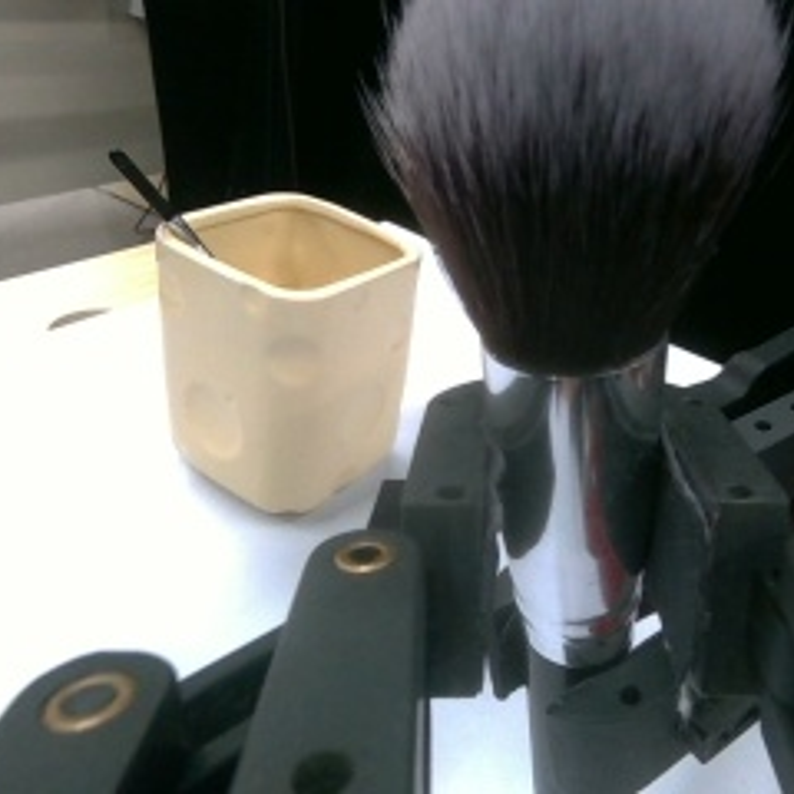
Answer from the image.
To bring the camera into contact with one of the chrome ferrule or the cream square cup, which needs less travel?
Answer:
The chrome ferrule
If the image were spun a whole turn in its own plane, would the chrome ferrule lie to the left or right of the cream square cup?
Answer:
Right
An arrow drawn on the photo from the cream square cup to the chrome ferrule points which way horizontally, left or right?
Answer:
Right
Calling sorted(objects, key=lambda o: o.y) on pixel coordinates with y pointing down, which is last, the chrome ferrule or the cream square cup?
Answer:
The chrome ferrule
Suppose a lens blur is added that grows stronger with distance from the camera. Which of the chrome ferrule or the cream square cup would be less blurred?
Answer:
The chrome ferrule
